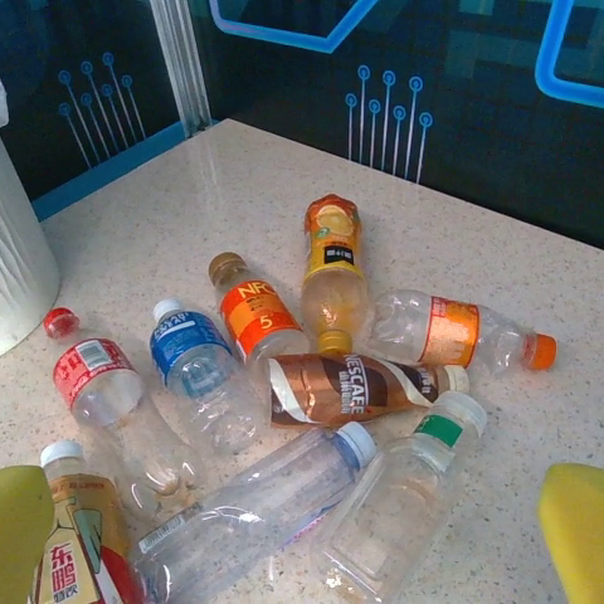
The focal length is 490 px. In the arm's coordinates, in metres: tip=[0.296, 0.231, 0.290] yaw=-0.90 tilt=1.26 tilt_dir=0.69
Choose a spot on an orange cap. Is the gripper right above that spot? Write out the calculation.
Orange cap: pixel (542, 359)
Spot straight below the gripper: below the picture
Gap right in the picture ≈ 0.193 m
Gap up in the picture ≈ 0.222 m
Picture right, in the arm's axes = (cos(yaw), sin(yaw)) = (cos(-0.90), sin(-0.90)) = (0.622, -0.783)
Picture up, in the arm's axes = (-sin(yaw), cos(yaw)) = (0.783, 0.622)
Move = gap right × picture right + gap up × picture up = 0.193 × (0.622, -0.783) + 0.222 × (0.783, 0.622) = (0.294, -0.013) m
Goal = tip + move = (0.296, 0.231) + (0.294, -0.013) = (0.590, 0.218) m
Distance to move = √(0.294² + (-0.013)²) = 0.294 m
Lined up (within 0.02 m)? 0.294 ≥ 0.02, so no
